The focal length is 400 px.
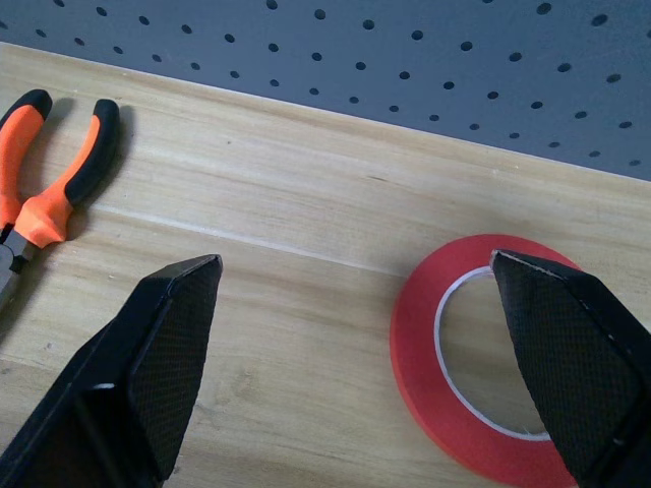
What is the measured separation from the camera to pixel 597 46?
0.613 feet

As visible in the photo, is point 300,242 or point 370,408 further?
point 300,242

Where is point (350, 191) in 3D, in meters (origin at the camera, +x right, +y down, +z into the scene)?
(0.016, -0.029, 0.221)

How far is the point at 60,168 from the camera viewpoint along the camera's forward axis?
0.21 m

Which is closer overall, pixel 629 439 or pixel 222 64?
pixel 629 439

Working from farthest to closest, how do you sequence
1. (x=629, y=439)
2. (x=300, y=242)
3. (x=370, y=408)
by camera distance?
(x=300, y=242), (x=370, y=408), (x=629, y=439)

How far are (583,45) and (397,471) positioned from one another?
21.0cm

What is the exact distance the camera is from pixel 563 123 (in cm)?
22.3

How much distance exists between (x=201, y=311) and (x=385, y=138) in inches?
7.23

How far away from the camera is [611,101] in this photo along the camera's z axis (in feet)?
0.69

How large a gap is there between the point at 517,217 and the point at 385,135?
8.9cm

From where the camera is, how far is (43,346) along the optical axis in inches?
6.81

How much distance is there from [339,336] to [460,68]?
0.495 feet

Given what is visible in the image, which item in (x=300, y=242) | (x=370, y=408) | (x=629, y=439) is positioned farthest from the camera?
(x=300, y=242)

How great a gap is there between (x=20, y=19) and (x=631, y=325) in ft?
1.03

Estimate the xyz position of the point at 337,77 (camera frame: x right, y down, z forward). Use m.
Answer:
(0.009, -0.094, 0.225)

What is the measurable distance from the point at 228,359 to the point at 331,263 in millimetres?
66

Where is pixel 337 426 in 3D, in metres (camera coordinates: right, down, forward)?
(0.007, 0.077, 0.168)

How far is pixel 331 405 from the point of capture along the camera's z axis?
0.17 m

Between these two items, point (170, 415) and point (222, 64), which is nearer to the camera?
point (170, 415)

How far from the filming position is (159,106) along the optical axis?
237 mm

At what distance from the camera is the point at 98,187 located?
0.21 meters

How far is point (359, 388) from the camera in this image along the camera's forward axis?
0.574ft
